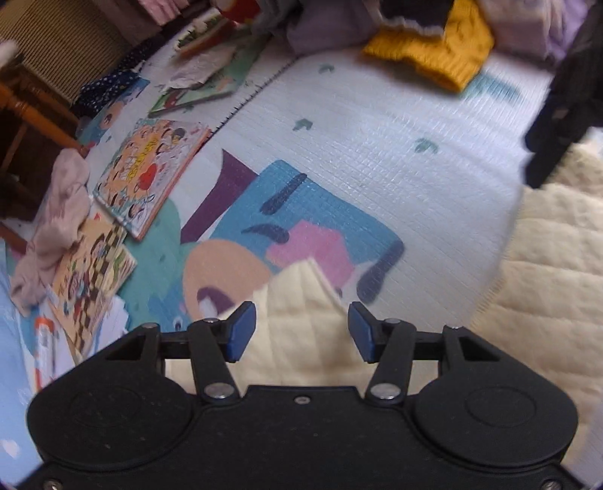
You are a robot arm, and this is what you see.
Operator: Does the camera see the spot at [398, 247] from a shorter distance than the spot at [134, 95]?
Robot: Yes
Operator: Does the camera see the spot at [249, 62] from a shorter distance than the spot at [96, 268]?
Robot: No
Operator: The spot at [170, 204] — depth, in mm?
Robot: I'd say 347 mm.
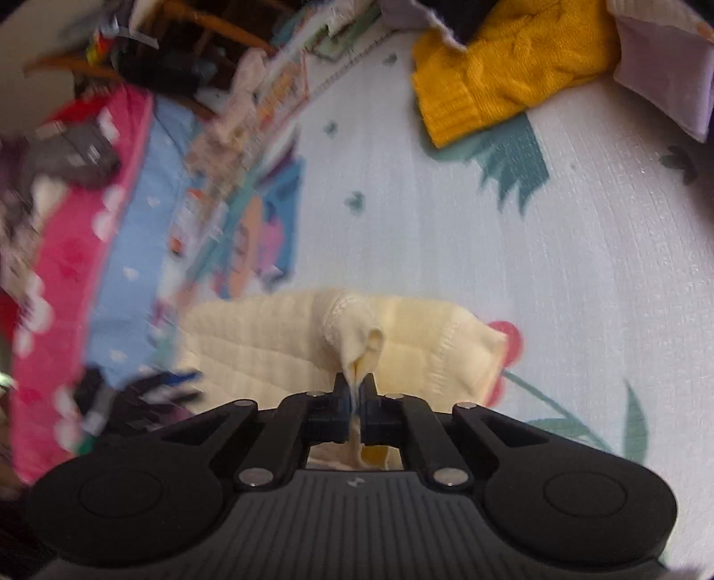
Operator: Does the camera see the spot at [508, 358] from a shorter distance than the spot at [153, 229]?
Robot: Yes
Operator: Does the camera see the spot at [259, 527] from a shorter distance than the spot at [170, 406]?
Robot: Yes
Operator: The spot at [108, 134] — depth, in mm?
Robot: I'd say 735 mm.
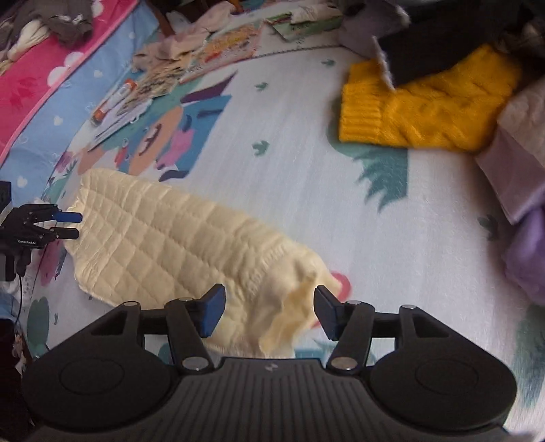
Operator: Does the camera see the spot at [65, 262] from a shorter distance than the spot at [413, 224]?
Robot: No
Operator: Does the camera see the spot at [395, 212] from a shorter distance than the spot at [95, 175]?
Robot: Yes
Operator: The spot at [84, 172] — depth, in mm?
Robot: I'd say 534 mm.
